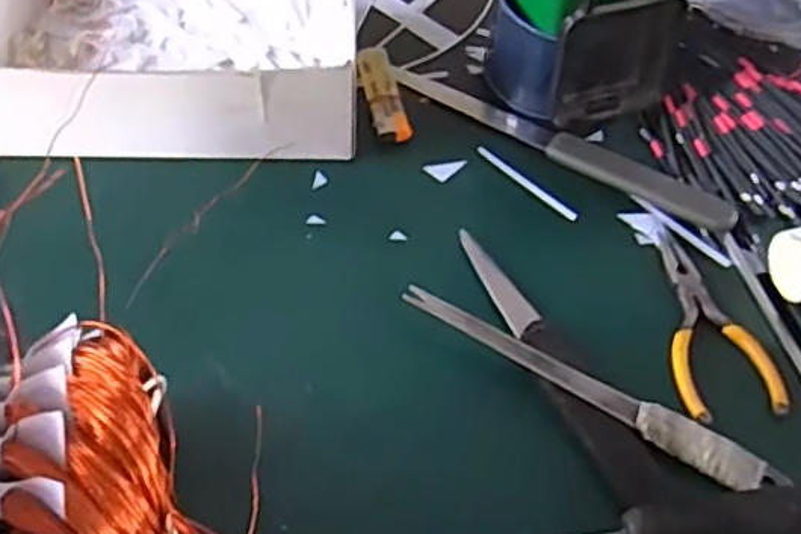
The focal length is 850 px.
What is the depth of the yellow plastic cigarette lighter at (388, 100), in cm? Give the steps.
Endpoints: (366, 48), (397, 143)
Actual span ≈ 6.9 cm
Span in pixels = √((397 − 366)² + (143 − 48)²) = 100 px
Depth = focal length × actual span ÷ span in pixels = 850 × 6.9 ÷ 100 = 58.6 cm
